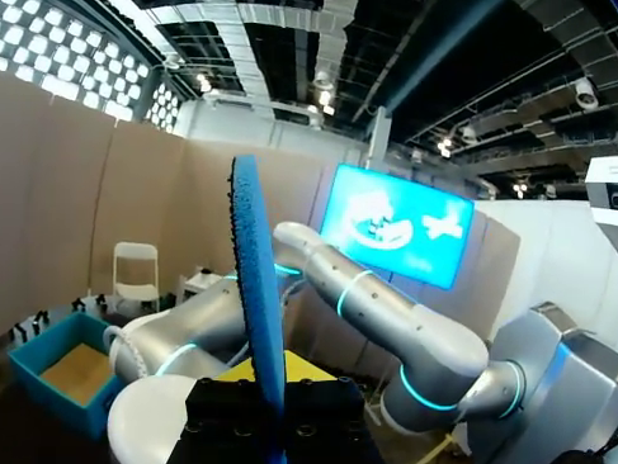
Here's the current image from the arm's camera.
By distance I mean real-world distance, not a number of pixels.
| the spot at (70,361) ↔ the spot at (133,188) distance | 199.4 cm. |
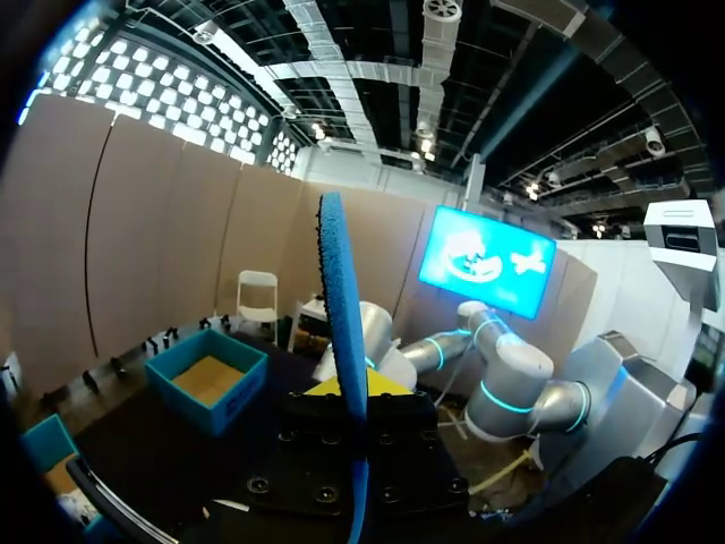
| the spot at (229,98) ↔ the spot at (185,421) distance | 595.1 cm. |
